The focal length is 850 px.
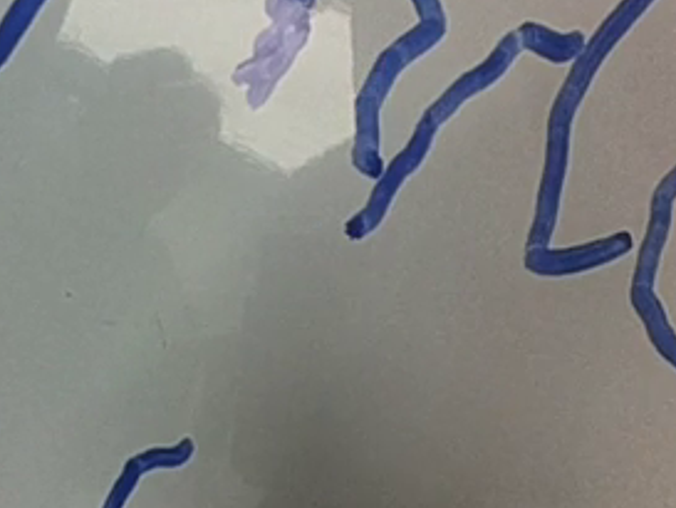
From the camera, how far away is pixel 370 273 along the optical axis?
11.7 cm

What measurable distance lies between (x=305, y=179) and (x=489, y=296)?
3.0cm

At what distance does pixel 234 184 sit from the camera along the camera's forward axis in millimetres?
116

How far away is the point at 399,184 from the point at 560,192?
2.2 cm

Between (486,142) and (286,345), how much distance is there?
40 millimetres

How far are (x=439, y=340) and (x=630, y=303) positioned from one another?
0.027m

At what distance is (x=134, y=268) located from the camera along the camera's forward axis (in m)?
0.120

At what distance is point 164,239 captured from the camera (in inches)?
4.67

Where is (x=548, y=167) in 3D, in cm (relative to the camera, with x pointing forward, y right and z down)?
(11.1, 2.8, -1.1)

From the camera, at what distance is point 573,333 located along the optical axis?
0.116 meters

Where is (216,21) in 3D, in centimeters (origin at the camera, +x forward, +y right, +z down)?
(11.0, -1.6, -3.1)

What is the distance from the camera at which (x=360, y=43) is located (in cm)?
10.9

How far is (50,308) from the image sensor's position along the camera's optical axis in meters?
0.123

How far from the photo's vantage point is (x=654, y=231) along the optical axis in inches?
4.40

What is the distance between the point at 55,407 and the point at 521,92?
0.084 m

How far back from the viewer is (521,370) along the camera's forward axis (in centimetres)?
11.8

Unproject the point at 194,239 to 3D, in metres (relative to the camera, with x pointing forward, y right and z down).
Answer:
(0.118, -0.020, -0.002)

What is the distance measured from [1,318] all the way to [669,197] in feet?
0.327
